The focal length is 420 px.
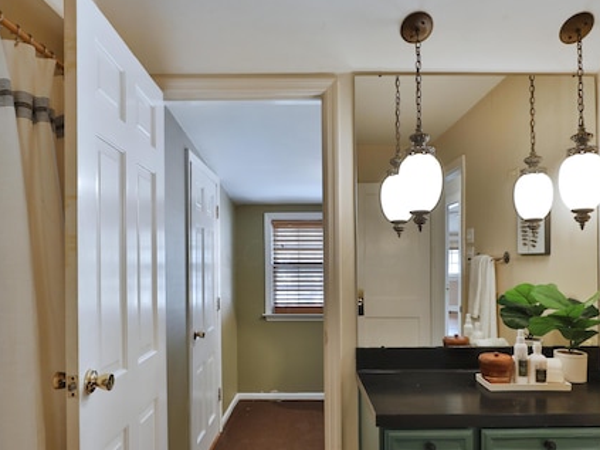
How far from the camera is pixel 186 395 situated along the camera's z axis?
2419 millimetres

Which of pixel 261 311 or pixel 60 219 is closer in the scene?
pixel 60 219

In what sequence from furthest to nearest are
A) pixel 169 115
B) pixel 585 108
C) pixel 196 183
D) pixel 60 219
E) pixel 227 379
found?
pixel 227 379 > pixel 196 183 > pixel 169 115 > pixel 585 108 > pixel 60 219

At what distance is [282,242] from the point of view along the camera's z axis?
13.7ft

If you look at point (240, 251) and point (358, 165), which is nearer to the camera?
point (358, 165)

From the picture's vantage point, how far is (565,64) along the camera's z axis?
1890 millimetres

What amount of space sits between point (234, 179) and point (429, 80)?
1.86m

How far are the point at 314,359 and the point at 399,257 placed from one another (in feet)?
7.94

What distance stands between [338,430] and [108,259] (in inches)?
48.9

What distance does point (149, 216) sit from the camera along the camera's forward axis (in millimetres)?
1691

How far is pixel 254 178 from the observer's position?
133 inches

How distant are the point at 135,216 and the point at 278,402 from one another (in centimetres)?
290

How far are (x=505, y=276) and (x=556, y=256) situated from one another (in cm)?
24

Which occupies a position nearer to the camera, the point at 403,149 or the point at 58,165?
the point at 58,165

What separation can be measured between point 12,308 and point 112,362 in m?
0.33

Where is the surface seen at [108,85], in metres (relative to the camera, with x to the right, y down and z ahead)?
(-0.60, -0.43, 1.38)

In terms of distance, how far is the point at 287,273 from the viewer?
163 inches

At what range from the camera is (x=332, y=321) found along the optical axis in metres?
1.89

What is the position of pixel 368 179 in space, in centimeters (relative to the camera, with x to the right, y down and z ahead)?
(31, -20, 193)

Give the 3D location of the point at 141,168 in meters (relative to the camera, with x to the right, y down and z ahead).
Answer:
(-0.59, -0.21, 1.62)

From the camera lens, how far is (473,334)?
187cm

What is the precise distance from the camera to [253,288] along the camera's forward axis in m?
4.10

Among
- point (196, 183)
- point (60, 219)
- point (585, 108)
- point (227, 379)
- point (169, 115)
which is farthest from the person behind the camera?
point (227, 379)
